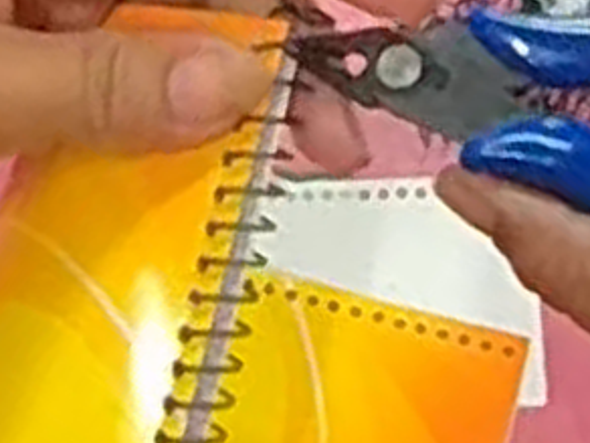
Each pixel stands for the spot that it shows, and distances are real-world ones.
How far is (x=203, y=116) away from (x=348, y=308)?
0.603 ft

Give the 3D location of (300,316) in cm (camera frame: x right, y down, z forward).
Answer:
(0.1, 2.7, 44.6)

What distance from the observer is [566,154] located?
0.273 metres

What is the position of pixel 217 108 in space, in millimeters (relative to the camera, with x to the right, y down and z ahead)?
(-13, -19, 271)

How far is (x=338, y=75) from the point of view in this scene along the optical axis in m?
0.279

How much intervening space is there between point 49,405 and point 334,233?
238 mm

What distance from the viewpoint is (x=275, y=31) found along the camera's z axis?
10.81 inches

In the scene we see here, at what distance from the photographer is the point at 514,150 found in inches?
10.76

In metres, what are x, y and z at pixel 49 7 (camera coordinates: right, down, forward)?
(-0.043, -0.038, 0.280)

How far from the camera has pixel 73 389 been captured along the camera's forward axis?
0.295 meters

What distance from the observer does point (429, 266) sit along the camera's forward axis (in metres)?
0.525

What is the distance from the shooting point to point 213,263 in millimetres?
274

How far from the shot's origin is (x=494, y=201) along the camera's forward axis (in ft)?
0.912

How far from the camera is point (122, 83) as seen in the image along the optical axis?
0.272 metres
